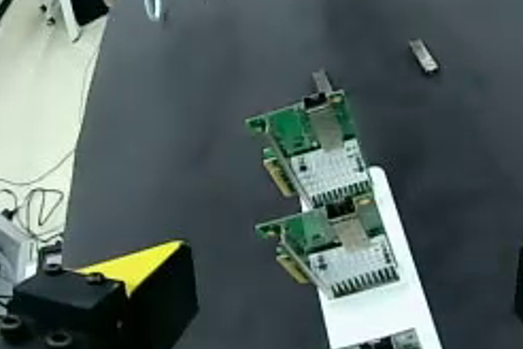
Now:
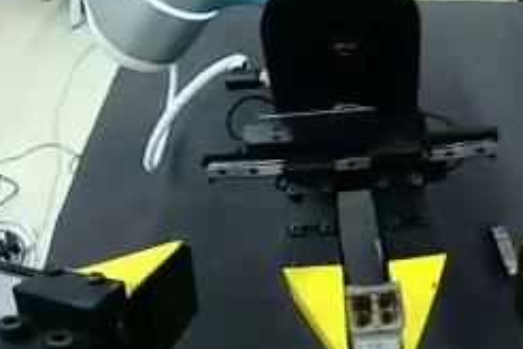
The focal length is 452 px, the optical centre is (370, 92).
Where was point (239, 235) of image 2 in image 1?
[212, 107]
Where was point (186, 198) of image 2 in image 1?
[170, 96]
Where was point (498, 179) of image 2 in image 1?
[416, 11]
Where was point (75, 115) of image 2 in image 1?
hidden
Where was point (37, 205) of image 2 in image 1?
hidden
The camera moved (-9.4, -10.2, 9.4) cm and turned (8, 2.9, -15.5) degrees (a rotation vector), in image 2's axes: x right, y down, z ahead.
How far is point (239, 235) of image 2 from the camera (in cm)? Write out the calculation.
In image 1: (212, 107)
Lens distortion: too large to triangulate
Estimated depth ~ 39.9 cm
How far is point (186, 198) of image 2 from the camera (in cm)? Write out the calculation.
In image 1: (170, 96)
Lens distortion: too large to triangulate
Estimated depth ~ 42.5 cm
